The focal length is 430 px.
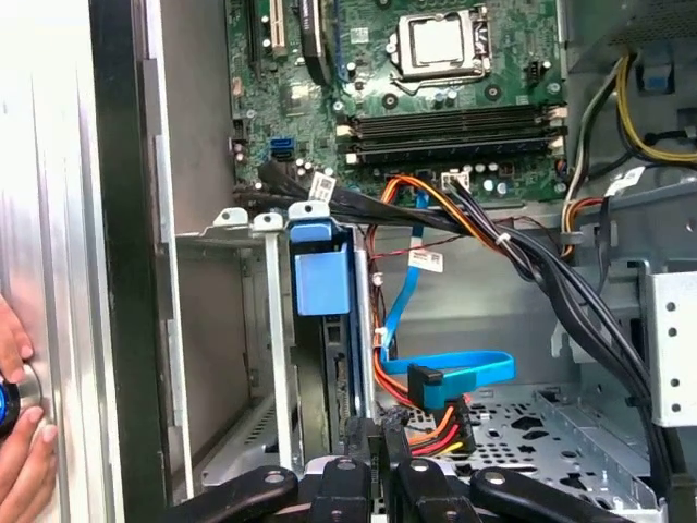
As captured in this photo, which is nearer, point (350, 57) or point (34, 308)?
point (350, 57)

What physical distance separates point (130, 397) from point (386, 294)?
7.68 inches

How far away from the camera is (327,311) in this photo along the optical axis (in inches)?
7.21

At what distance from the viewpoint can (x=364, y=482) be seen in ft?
0.344

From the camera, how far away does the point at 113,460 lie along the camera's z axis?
0.360 meters

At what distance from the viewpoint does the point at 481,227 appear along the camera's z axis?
0.858 ft

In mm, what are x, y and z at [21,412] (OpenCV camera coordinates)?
(-270, 120, 354)

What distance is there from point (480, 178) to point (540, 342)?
13.4cm

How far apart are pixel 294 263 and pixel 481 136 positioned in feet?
0.627

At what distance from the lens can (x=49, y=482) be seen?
356 mm

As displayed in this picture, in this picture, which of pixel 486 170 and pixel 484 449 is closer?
pixel 484 449

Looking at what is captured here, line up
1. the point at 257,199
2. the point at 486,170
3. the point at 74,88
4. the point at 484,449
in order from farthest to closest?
the point at 74,88
the point at 486,170
the point at 257,199
the point at 484,449

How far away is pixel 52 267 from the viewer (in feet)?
1.177

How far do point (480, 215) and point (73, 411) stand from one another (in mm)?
362

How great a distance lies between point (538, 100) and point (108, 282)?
11.76 inches

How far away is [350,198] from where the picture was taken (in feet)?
0.832

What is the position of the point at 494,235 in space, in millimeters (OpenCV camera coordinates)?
(88, -19, 258)

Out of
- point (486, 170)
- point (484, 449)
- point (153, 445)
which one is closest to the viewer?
point (153, 445)

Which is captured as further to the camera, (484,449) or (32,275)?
(32,275)

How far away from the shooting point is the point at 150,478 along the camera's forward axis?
173 millimetres

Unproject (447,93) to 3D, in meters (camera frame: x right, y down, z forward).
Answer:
(0.073, -0.127, 0.314)

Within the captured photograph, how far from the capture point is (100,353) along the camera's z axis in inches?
14.09

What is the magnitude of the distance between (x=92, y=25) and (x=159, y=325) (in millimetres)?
124
